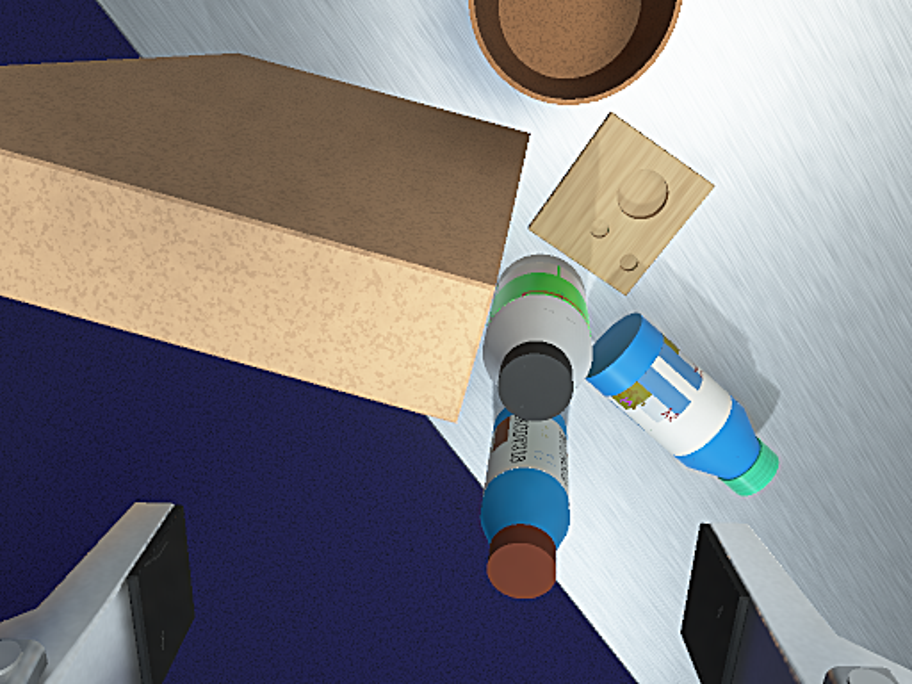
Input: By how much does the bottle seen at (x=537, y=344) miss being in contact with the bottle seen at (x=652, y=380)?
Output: 1.5 cm
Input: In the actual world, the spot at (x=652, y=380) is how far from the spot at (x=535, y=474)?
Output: 7.4 cm
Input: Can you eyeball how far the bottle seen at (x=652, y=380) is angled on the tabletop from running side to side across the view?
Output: 41 deg
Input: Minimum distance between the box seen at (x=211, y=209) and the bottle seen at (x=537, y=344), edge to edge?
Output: 3.3 cm
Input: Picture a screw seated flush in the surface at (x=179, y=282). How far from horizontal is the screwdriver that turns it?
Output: 90 deg
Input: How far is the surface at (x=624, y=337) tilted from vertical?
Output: 1 deg
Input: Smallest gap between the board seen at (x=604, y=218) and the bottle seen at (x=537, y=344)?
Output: 0.4 cm
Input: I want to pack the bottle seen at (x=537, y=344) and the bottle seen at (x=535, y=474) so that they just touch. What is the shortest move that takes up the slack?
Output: 3.7 cm
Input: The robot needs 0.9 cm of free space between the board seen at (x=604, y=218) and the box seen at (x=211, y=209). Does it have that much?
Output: yes
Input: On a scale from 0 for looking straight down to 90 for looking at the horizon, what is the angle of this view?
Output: 24 deg
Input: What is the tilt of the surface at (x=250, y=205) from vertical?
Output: 0 deg
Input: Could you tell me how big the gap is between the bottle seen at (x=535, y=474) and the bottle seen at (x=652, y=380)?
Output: 3.3 cm
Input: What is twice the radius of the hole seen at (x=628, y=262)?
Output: 0.9 cm
